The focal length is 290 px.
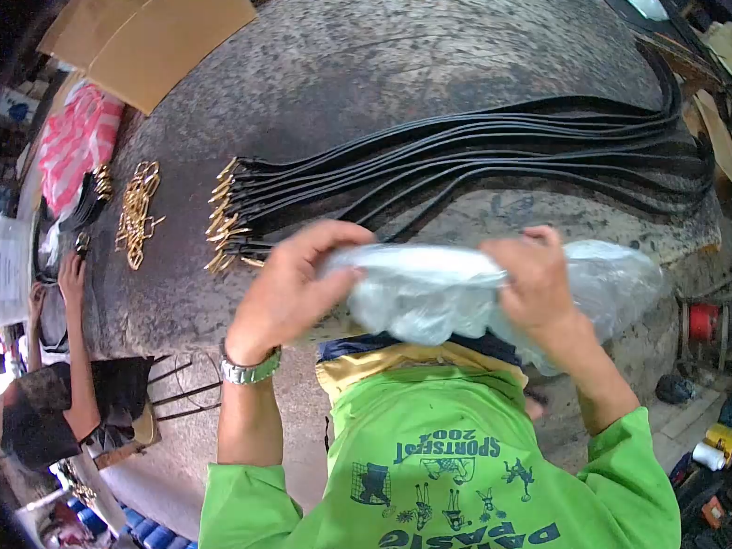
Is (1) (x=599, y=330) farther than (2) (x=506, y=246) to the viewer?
Yes

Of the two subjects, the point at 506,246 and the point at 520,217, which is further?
the point at 520,217

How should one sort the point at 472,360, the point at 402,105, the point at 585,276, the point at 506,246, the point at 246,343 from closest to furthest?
the point at 246,343 → the point at 506,246 → the point at 585,276 → the point at 402,105 → the point at 472,360

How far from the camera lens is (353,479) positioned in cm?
24.1

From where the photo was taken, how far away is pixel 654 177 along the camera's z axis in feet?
0.855

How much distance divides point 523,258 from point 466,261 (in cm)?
5.5

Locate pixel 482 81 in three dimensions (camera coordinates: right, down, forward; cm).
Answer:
(16.1, -28.6, 32.6)

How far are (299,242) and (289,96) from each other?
0.300 meters

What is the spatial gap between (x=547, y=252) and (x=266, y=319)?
264 mm

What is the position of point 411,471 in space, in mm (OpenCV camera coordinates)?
(44, 210, 253)

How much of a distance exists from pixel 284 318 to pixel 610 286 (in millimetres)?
385

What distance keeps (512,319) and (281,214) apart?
29.6cm

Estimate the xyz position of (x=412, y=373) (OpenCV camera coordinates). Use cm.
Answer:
(7.2, 15.7, 43.3)

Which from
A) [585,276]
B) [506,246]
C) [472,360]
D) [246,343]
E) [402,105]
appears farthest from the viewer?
[472,360]

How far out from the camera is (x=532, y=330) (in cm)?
24.1

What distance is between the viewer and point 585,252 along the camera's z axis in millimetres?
269

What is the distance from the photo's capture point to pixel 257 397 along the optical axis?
0.244 m

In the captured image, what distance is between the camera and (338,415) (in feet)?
1.477

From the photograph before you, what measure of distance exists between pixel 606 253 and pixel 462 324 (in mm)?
206

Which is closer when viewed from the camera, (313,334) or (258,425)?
(258,425)

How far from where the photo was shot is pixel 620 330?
0.279 m

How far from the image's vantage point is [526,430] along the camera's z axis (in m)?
0.315

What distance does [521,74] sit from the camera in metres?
0.315
